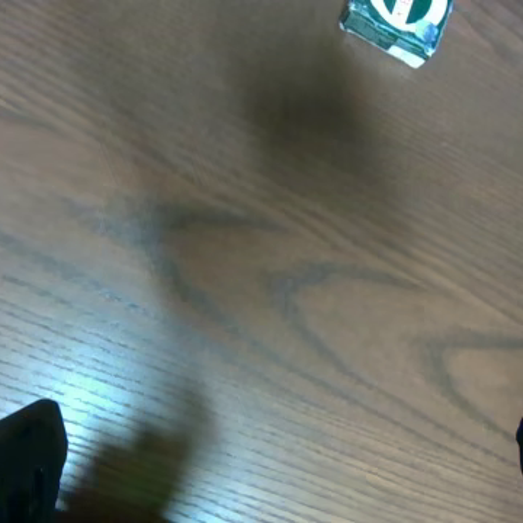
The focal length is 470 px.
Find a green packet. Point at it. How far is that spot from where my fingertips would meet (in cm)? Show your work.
Where the fingertips would meet: pixel (282, 429), depth ≈ 9.5 cm
Green packet: pixel (398, 23), depth ≈ 29.0 cm
Ahead = object depth − fingertip depth = 29.0 − 9.5 = 19.5 cm
Right of the fingertips ≈ 7.0 cm
Down from the fingertips ≈ -18.1 cm
Distance = √(ahead² + right² + down²) = √(19.5² + 7.0² + (-18.1)²) = 27.5 cm
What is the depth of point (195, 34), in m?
0.283
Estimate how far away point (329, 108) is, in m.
0.302
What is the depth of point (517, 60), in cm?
34.2
